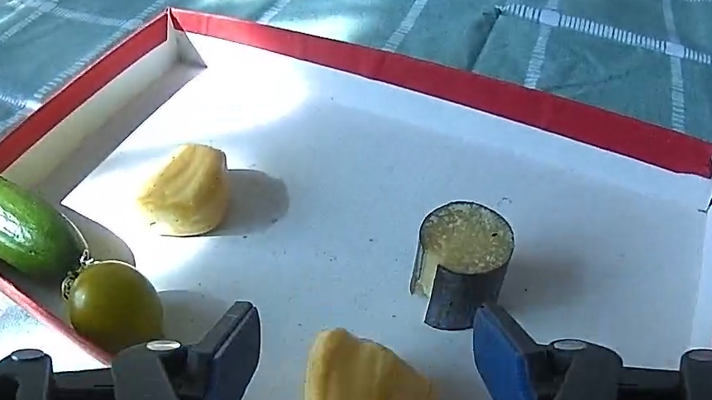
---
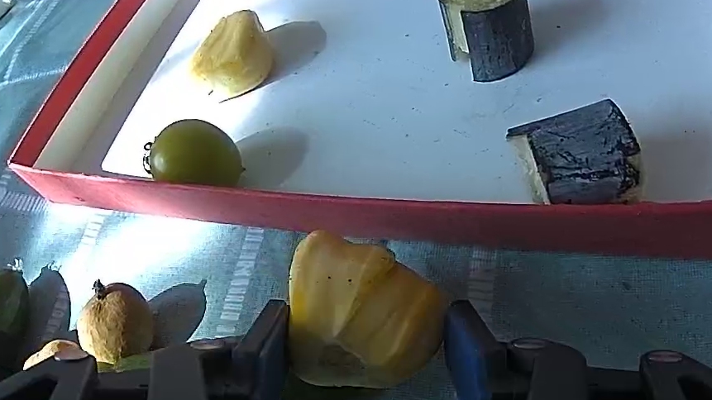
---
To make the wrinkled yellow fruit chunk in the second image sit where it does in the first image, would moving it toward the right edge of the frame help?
No
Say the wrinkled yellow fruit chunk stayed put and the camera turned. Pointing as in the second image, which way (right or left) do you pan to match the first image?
Right
